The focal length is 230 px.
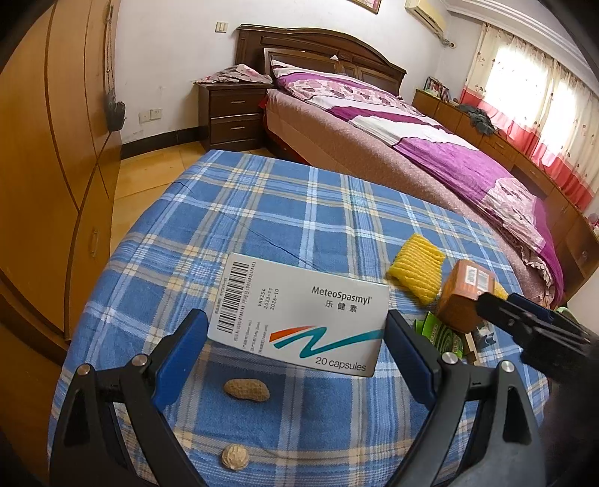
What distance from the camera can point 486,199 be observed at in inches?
23.56

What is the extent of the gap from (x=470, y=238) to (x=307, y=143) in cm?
105.0

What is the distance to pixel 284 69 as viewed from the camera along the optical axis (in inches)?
52.66

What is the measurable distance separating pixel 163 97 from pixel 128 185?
2.341 feet

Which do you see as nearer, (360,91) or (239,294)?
(239,294)

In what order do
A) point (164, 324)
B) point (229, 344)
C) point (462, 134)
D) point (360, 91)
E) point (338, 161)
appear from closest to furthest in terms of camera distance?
1. point (229, 344)
2. point (164, 324)
3. point (338, 161)
4. point (360, 91)
5. point (462, 134)

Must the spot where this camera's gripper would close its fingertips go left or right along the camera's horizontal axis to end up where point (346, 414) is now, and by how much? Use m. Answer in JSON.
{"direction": "right", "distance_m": 0.035}

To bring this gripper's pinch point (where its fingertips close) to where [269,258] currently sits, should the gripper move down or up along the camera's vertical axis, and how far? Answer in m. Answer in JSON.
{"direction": "up", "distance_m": 0.025}

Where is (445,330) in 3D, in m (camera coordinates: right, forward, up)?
(0.138, 0.171, -0.077)

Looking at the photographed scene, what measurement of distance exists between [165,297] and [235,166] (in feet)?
0.72

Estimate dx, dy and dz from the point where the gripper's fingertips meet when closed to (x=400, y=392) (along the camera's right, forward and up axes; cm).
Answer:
(8.1, 0.9, -7.7)

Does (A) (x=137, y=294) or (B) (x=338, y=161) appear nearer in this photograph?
(A) (x=137, y=294)

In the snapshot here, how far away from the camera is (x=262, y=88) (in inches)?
50.31

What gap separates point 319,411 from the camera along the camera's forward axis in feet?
0.41

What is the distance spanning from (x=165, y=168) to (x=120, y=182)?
1.090 ft

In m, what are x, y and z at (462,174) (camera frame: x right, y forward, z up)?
(0.625, 0.668, 0.277)

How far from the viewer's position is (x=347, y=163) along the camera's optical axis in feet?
3.20

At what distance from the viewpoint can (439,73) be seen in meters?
2.24

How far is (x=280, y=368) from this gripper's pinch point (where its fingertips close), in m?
0.05

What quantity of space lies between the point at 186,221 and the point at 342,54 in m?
2.34

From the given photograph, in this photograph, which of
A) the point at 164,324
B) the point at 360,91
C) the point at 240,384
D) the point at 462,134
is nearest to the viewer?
the point at 240,384

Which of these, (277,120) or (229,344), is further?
(277,120)

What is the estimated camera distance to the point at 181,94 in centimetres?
125.9

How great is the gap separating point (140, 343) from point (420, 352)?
17.5cm

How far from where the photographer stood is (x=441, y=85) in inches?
88.47

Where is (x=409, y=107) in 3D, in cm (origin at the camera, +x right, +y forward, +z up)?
(117.5, 187.5, 146.6)

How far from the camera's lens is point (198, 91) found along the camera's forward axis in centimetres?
128.6
